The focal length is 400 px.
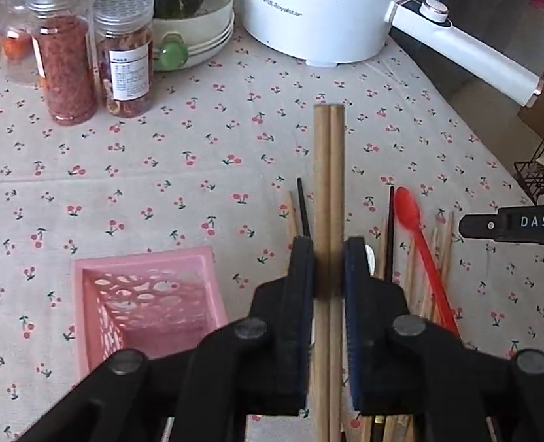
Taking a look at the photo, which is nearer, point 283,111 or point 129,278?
point 129,278

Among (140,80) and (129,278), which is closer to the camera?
(129,278)

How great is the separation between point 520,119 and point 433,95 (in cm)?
77.6

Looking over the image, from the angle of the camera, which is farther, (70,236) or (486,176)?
(486,176)

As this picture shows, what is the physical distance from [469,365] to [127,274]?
18.3cm

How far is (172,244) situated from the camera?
0.325 metres

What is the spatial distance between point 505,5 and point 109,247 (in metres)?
1.064

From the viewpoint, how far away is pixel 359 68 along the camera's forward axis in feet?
1.644

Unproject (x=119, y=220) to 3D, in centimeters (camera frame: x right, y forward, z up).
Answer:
(-13.0, 32.7, -0.3)

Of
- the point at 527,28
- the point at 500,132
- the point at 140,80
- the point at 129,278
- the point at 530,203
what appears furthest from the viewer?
the point at 527,28

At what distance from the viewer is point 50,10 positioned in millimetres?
264

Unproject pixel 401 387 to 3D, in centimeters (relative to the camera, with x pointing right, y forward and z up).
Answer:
(2.4, 7.1, -3.4)

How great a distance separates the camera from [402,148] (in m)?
0.427

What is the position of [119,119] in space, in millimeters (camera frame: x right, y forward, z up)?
(-160, 388, 98)

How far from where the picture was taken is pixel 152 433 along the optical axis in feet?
0.225

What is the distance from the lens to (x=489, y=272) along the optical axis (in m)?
0.341

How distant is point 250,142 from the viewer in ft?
1.310

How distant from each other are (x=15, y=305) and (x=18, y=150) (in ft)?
0.535

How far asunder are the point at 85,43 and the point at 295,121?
23.4 centimetres

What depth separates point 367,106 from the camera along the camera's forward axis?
1.502 ft

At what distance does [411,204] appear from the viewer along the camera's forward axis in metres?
0.373

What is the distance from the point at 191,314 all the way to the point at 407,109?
1.189ft

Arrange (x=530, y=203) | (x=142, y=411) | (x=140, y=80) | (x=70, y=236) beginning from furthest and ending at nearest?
(x=530, y=203), (x=140, y=80), (x=70, y=236), (x=142, y=411)
